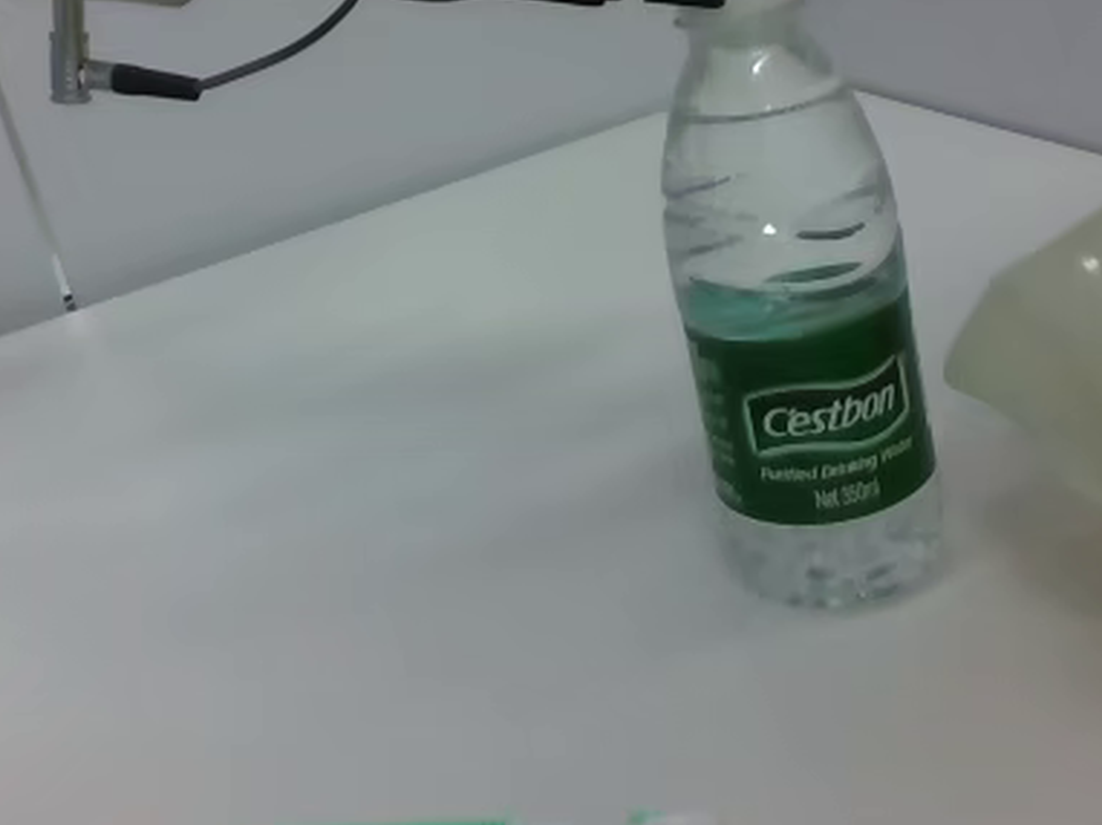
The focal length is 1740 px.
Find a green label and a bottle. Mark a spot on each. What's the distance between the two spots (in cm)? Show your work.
Green label: pixel (817, 431), depth: about 44.3 cm
Bottle: pixel (786, 252), depth: about 43.3 cm
Gap across the image: about 4.6 cm
Depth gap = 44.3 - 43.3 = 1.0 cm
Total distance = sqrt(gap across the image^2 + depth gap^2) = sqrt(4.6^2 + 1.0^2) = 4.7 cm
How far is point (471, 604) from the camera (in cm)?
51.4
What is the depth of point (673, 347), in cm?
65.4
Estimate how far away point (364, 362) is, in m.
0.710
